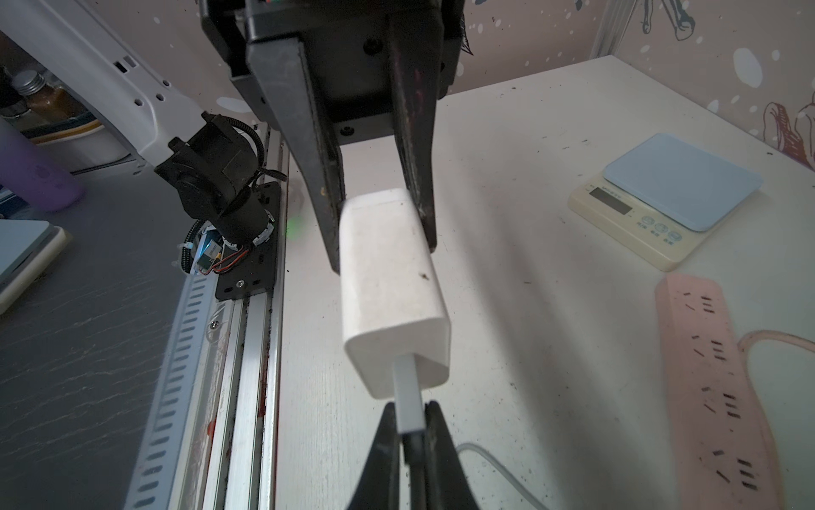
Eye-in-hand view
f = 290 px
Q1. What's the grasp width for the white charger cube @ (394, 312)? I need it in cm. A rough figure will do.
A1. Probably around 3 centimetres.

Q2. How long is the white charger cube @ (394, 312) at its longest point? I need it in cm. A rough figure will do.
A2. Maybe 6 centimetres.

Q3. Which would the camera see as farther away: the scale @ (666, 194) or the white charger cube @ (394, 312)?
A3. The scale is further.

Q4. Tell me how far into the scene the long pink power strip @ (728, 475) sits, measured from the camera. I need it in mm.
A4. About 196 millimetres from the camera.

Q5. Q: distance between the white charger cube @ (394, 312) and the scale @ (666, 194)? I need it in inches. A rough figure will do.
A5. Straight line: 16 inches.

